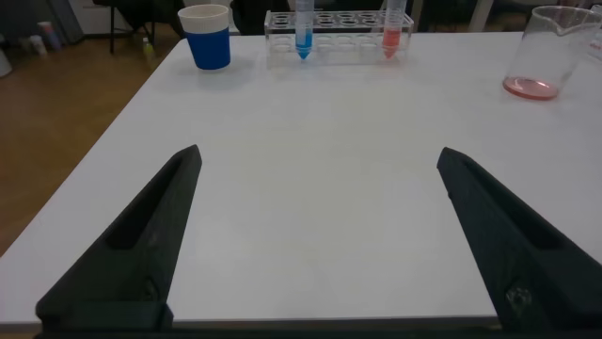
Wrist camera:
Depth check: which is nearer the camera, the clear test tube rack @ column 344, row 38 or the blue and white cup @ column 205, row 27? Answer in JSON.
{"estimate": "blue and white cup"}
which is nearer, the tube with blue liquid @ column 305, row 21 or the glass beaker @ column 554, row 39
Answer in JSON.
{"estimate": "glass beaker"}
